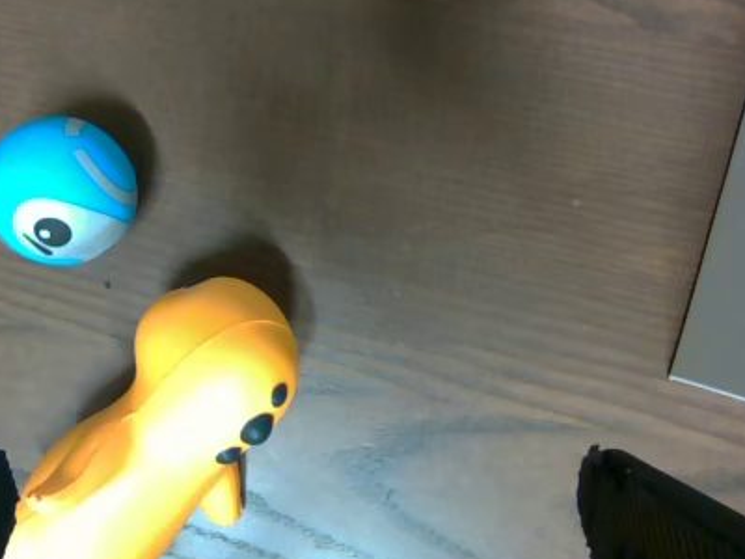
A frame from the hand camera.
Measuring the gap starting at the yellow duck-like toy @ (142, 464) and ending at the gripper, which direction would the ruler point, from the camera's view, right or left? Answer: right
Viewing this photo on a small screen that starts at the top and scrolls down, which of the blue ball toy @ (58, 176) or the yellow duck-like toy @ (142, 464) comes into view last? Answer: the yellow duck-like toy
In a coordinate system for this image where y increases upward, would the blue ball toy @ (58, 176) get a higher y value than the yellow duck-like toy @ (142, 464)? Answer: yes
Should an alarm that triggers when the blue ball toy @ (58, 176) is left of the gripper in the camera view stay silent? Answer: no
